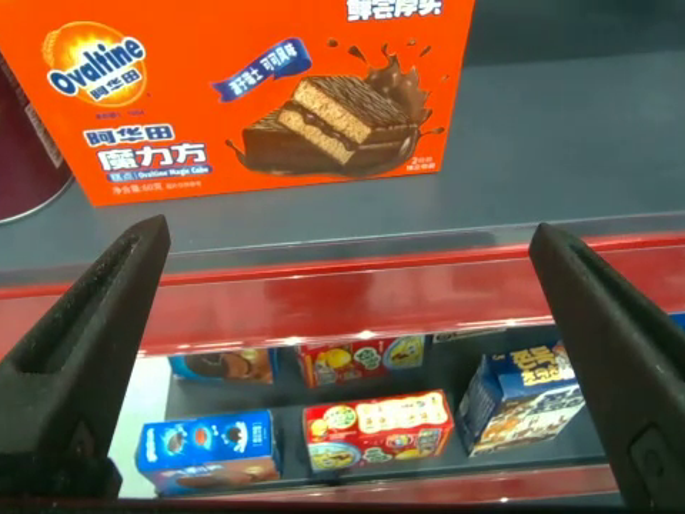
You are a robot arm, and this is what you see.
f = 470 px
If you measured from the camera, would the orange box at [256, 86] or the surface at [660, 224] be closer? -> the orange box at [256, 86]
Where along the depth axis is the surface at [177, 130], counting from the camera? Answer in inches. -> ~7.5 inches
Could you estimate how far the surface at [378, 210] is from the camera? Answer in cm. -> ~21.3 centimeters
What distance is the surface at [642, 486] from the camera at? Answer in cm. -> ~8.5 centimeters
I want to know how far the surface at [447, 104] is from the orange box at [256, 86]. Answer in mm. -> ~79 millimeters
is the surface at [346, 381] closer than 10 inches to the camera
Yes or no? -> no
